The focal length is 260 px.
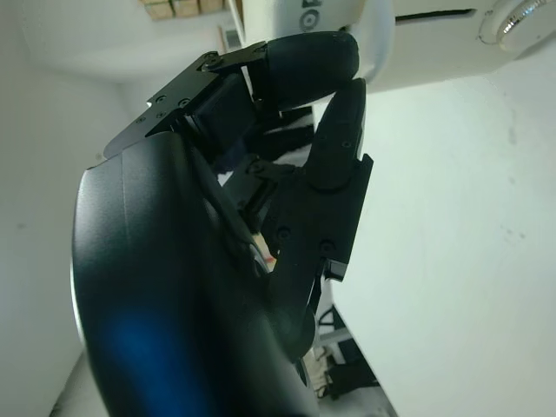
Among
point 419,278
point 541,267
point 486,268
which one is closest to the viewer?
point 541,267

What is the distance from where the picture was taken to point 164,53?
3.179 meters

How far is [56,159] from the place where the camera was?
2.697 meters

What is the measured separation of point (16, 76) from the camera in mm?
2317

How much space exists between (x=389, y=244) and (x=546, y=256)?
194mm

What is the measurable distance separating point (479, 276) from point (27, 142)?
3.427 m

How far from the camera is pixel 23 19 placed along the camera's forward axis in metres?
2.320

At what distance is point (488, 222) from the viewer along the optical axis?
8.01 inches

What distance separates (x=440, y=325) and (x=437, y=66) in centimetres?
28.6

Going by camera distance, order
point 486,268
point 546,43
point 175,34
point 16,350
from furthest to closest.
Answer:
1. point 175,34
2. point 16,350
3. point 486,268
4. point 546,43

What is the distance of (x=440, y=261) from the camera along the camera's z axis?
0.877 feet

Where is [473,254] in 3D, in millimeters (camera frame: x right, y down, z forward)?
(177, 47, 225)

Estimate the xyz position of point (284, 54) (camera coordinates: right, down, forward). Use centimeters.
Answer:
(0.4, -4.3, 7.5)

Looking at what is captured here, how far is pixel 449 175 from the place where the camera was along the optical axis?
23.0 centimetres

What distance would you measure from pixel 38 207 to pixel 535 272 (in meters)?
3.449

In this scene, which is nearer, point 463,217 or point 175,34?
point 463,217

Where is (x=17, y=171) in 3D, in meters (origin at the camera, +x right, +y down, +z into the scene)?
(-2.377, -0.283, 2.373)

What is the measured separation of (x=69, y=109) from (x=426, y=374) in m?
3.693

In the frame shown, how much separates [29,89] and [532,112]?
11.630ft

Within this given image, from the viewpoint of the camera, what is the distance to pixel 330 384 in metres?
1.406

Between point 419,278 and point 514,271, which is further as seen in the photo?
point 419,278

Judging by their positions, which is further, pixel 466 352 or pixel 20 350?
pixel 20 350

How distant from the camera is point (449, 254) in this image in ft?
0.827
